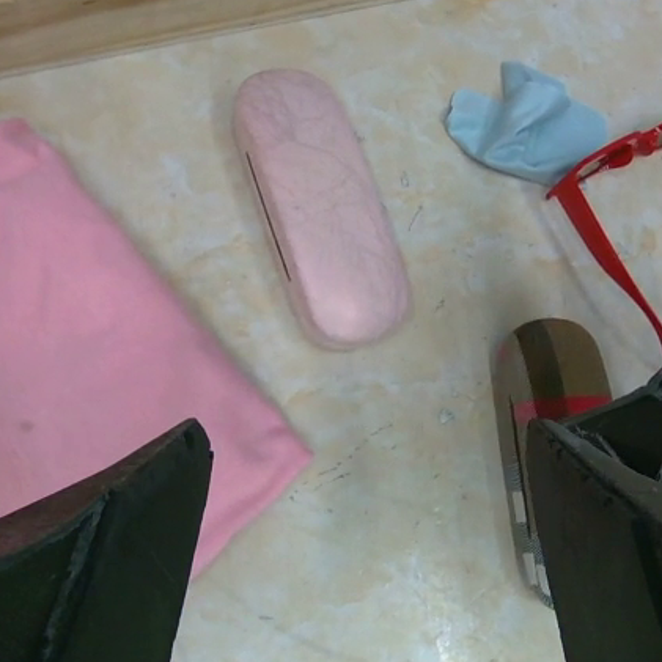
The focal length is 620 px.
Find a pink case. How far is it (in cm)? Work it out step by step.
Location: (305, 164)
Opposite edges: (275, 69), (367, 342)
Size in the image = √((367 − 275)² + (342 − 69)²) = 288 px
Real size ≈ 15.6 cm
Distance = focal length × real size / size in the image = 620 × 15.6 / 288 = 33.6 cm
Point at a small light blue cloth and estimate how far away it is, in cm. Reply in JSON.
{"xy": [536, 132], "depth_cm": 39.3}
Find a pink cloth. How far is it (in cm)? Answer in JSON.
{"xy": [27, 353], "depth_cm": 27.6}
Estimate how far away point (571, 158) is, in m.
0.402
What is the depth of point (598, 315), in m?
0.390
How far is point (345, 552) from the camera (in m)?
0.317
